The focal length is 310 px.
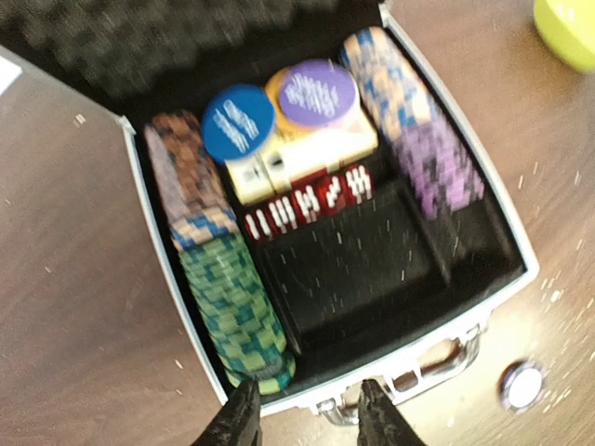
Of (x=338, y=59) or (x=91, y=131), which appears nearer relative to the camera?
(x=338, y=59)

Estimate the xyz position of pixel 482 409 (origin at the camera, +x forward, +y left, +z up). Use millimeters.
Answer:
(174, -126, -126)

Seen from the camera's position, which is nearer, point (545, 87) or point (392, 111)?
point (392, 111)

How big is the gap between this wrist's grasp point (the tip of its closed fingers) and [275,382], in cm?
6.4

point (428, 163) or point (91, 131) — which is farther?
point (91, 131)

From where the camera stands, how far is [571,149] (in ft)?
0.638

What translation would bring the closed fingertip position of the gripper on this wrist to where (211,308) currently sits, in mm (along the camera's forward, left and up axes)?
(64, 50, 13)

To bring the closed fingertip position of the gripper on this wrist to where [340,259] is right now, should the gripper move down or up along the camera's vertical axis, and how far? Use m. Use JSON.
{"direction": "up", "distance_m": 0.036}

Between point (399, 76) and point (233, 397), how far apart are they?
0.181 metres

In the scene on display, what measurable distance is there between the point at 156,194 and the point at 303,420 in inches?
6.93

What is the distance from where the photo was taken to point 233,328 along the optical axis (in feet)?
0.504

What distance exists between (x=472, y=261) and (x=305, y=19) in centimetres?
19.6

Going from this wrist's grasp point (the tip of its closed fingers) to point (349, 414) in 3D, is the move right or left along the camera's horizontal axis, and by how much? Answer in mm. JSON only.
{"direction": "right", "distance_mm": 27}

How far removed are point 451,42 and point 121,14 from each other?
9.69 inches

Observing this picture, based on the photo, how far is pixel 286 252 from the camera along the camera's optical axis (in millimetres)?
194

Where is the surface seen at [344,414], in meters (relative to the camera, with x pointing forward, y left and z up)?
(0.173, -0.025, -0.114)

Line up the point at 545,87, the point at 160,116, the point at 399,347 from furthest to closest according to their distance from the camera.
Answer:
1. the point at 545,87
2. the point at 160,116
3. the point at 399,347

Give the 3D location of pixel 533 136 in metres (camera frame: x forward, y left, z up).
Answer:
(0.198, -0.184, 0.078)

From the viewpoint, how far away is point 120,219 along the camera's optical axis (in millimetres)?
213

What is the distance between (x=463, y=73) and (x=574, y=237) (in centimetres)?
15.9

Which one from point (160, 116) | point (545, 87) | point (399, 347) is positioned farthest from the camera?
point (545, 87)

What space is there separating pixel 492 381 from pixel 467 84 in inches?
8.88

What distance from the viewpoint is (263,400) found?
6.00 inches

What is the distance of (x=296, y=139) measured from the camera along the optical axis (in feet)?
0.600

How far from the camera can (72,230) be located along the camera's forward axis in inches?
8.51

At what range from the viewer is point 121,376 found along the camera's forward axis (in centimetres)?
19.6

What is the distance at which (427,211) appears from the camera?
0.170 m
